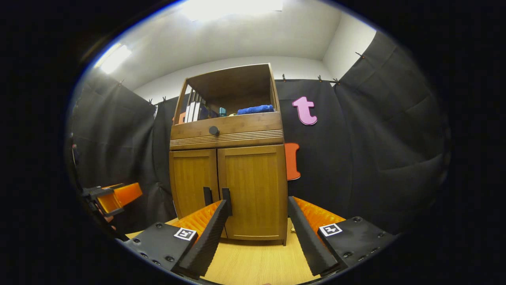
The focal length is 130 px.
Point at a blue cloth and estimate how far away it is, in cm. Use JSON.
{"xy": [266, 108], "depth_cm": 58.5}
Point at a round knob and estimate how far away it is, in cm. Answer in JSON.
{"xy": [213, 130], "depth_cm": 52.0}
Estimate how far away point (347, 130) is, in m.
0.882
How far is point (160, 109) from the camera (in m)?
1.224
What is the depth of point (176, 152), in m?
0.555
